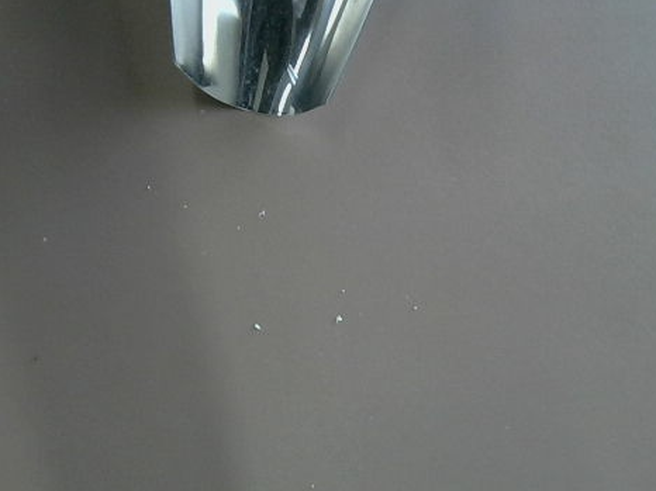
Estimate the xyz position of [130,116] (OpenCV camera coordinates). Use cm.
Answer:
(-9.1, -6.0, 30.1)

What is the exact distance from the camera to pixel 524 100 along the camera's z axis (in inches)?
11.89

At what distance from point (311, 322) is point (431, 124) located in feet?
0.367

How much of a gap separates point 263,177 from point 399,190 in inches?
2.53

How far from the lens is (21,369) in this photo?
32.3 cm

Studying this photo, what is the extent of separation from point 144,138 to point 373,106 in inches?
4.22

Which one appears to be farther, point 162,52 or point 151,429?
point 151,429

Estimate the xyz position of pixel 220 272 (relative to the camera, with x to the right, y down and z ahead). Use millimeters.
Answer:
(-51, 13, 315)

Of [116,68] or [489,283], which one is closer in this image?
[116,68]

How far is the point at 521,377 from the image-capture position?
0.328 metres

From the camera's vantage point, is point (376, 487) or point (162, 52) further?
point (376, 487)

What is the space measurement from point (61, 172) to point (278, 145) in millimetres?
100

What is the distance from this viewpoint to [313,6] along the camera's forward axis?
274 mm

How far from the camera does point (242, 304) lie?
319 millimetres

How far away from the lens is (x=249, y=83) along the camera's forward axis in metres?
0.286

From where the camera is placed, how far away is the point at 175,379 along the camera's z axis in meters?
0.325

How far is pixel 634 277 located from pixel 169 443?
0.245 metres

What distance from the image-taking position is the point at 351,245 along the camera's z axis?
0.314m

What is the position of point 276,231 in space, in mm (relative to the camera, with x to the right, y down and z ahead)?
(-24, -7, 312)

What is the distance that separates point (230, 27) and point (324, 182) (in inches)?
3.21

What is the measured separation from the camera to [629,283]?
32.0 centimetres
